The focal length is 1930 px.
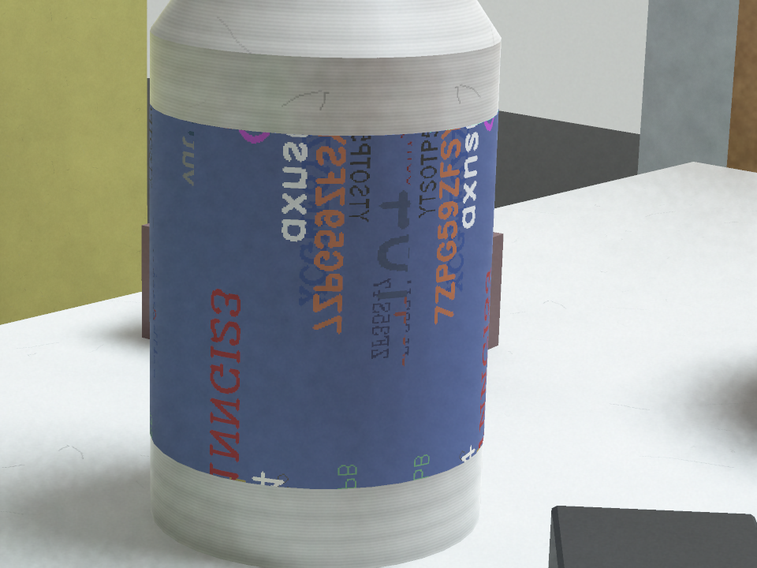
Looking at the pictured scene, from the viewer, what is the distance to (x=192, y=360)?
33.0cm

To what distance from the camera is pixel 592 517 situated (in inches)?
11.67

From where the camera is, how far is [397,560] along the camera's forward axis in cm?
33.4

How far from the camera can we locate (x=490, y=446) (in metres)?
0.395

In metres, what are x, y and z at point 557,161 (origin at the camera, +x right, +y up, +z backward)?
(0.475, 0.325, -5.117)

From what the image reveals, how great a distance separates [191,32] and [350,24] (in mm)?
27

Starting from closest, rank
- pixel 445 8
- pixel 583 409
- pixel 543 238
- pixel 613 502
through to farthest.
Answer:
pixel 445 8, pixel 613 502, pixel 583 409, pixel 543 238

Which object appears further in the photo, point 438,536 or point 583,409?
point 583,409

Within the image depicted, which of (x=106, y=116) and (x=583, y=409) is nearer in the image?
(x=583, y=409)

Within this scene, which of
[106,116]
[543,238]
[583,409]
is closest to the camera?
[583,409]

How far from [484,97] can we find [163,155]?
55mm

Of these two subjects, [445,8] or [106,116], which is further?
[106,116]

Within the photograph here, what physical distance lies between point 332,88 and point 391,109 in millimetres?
10

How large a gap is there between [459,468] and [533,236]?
0.244 m

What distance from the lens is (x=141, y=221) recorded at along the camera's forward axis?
0.917 m

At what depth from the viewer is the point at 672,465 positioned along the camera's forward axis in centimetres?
38.7

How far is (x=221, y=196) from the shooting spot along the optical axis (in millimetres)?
318

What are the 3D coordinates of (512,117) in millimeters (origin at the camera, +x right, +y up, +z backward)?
(398, 497, -5763)

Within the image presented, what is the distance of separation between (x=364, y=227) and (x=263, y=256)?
0.057 ft

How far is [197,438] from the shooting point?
33.2 centimetres

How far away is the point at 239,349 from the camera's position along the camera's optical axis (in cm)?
32.3

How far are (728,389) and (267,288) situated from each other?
0.155 metres

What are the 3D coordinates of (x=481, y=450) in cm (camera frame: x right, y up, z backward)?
(1.9, -3.0, -35.1)
